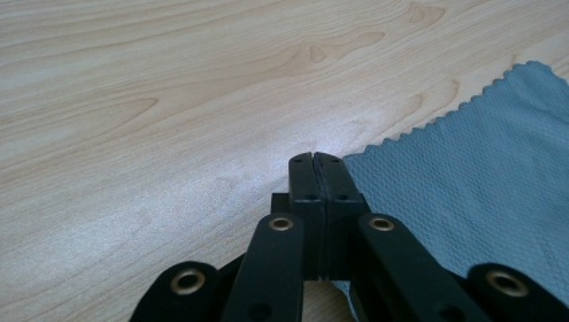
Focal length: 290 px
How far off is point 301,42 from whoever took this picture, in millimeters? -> 197 millimeters
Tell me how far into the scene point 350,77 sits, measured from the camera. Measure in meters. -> 0.189 meters
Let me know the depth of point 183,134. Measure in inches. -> 6.1 inches
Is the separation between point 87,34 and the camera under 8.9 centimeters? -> no
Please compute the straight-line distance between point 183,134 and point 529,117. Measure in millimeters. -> 221 millimeters
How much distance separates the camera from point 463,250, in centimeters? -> 13.3 centimeters
